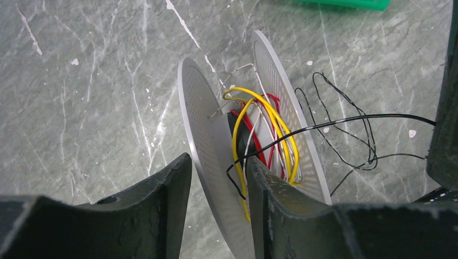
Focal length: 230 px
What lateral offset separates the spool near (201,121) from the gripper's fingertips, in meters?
From here, 0.014 m to the left.
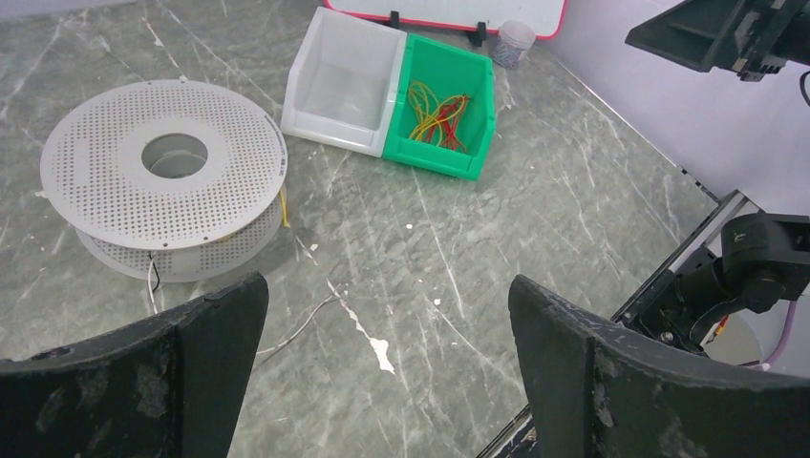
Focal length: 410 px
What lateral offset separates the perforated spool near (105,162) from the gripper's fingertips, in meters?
From here, 0.253 m to the left.
